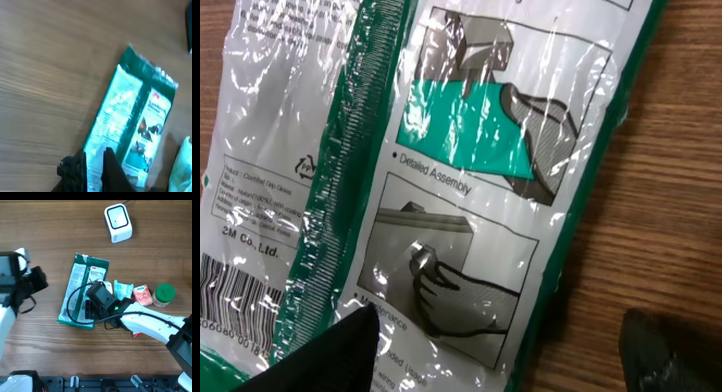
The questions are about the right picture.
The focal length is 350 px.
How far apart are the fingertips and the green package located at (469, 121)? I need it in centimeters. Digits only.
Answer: 5.5
